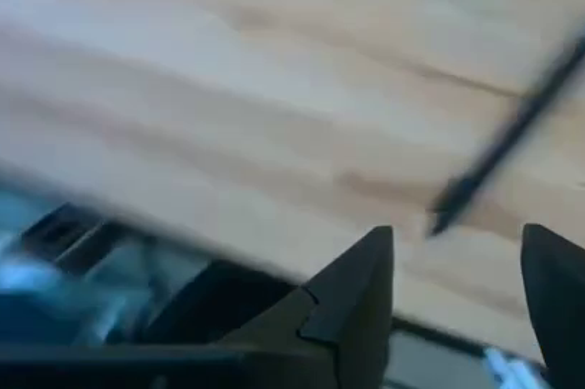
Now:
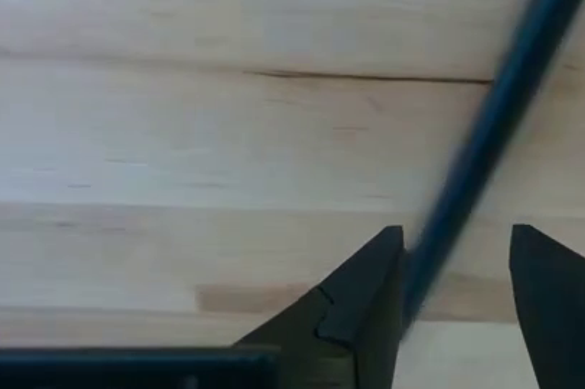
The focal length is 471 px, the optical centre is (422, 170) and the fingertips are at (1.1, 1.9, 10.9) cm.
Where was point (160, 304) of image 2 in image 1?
[313, 172]
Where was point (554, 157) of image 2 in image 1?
[551, 147]
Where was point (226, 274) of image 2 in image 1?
[356, 164]
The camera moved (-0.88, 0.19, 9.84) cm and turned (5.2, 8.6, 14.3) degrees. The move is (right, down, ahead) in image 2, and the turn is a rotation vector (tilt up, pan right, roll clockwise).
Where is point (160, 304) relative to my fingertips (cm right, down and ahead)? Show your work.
In image 1: (313, 172)
Lens distortion: small
Without the rotation = (313, 172) rotated by (-5.2, -8.6, -14.3) degrees = (244, 253)
Disparity in x = 244 - 160 = 84 px
Pixels from centre = 244 - 422 = -178 px
Depth = (focal length * move right - pixels from centre * move ahead) / disparity = (471 * (-0.88) - (-178) * 9.84) / 84 = (-414.48 - (-1751.52)) / 84 = 1337.04 / 84 = 15.9 cm
Right of the camera = (x - centre x) * depth / focal length = (160 - 422) * 15.9 / 471 = -8.8 cm
Down from the camera = (y - centre y) * depth / focal length = (304 - 170) * 15.9 / 471 = 4.5 cm
Offset = (right, down, depth) - fingertips = (-8.8, 4.5, 15.9) - (1.1, 1.9, 10.9) = (-9.9, 2.6, 5.0) cm
Would the fingertips close on that exact spot? no
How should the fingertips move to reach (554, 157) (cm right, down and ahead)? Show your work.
In image 1: (551, 147)
Lens distortion: small
Without the rotation = (551, 147) rotated by (-5.2, -8.6, -14.3) degrees = (474, 168)
Disparity in x = 474 - 554 = -80 px
Pixels from centre = 474 - 422 = 52 px
Depth = (focal length * move right - pixels from centre * move ahead) / disparity = (471 * (-0.88) - 52 * 9.84) / (-80) = (-414.48 - 511.68) / (-80) = -926.16 / (-80) = 11.6 cm
Right of the camera = (x - centre x) * depth / focal length = (554 - 422) * 11.6 / 471 = 3.3 cm
Down from the camera = (y - centre y) * depth / focal length = (157 - 170) * 11.6 / 471 = -0.3 cm
Offset = (right, down, depth) - fingertips = (3.3, -0.3, 11.6) - (1.1, 1.9, 10.9) = (2.2, -2.2, 0.7) cm
Would the fingertips close on that exact spot? maybe
